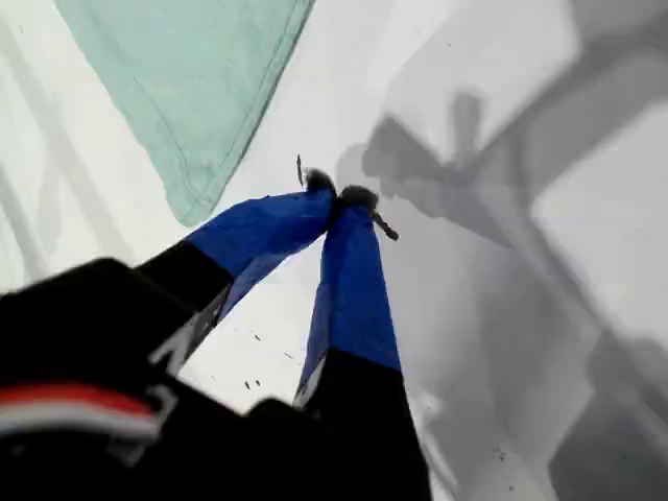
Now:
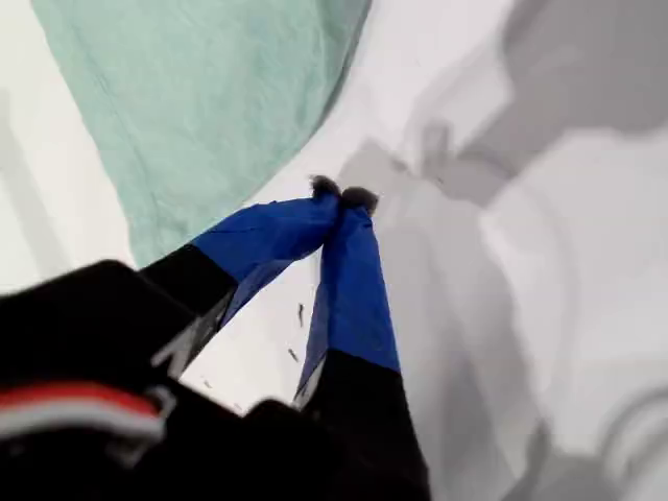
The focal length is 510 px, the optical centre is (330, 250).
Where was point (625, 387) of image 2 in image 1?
out of view
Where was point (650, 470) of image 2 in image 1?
out of view
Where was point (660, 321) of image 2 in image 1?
out of view
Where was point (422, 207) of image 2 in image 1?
[424, 81]
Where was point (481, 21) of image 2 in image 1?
out of view
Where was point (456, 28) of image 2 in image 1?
out of view
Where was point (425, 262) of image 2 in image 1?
[437, 146]
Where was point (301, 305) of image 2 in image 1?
hidden
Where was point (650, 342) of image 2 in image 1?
out of view
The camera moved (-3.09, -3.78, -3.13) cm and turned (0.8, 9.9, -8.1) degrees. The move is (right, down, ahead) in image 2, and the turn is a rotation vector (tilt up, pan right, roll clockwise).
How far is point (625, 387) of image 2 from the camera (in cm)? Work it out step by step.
Match in image 1: out of view, so can't triangulate
Estimated depth ≈ 18.7 cm
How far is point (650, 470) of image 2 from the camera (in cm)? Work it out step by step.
Match in image 1: out of view, so can't triangulate
Estimated depth ≈ 18.4 cm
